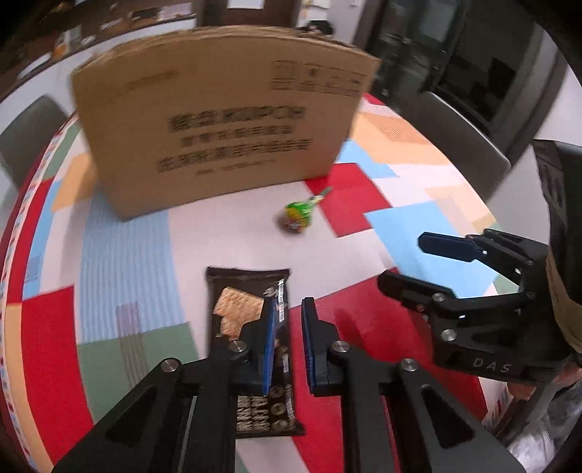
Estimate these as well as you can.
Prompt: The cracker packet located at column 239, row 309 closer than 3 inches to the lens?
(1) Yes
(2) No
Response: 2

Prompt: distance camera the surface at column 335, row 361
(1) 2.8 inches
(2) 4.7 inches
Response: 1

Prompt: What's the straight distance from the surface at column 282, row 269 over to the cracker packet located at column 239, row 309?
(1) 3.7 inches
(2) 1.9 inches
Response: 2

